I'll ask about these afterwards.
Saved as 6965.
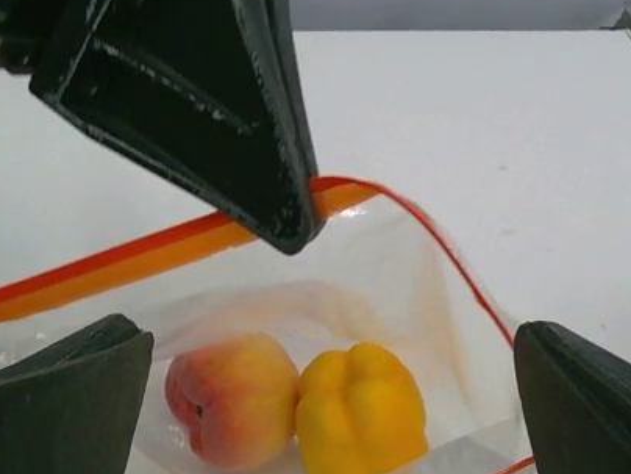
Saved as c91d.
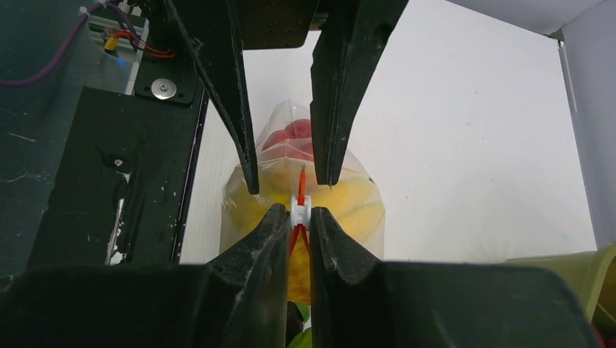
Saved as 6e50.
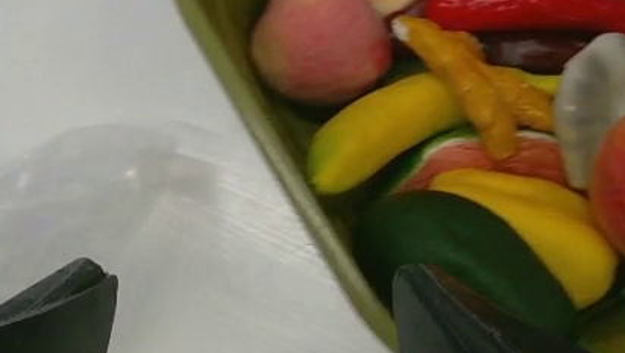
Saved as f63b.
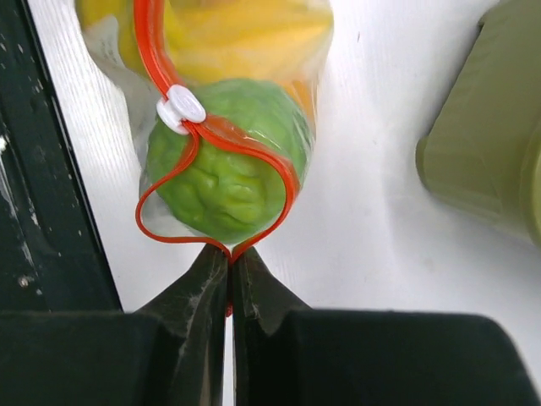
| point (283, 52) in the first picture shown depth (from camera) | 196 mm. |
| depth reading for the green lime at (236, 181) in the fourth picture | 131 mm. |
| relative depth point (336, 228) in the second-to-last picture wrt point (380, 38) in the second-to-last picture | -103 mm. |
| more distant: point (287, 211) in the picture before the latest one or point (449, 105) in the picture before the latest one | Point (287, 211) in the picture before the latest one. |
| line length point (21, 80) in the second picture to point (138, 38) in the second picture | 134 mm. |
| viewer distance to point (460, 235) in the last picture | 445 mm. |
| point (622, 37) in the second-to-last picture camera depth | 334 mm. |
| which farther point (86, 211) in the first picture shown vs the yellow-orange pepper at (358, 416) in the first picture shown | Point (86, 211) in the first picture shown. |
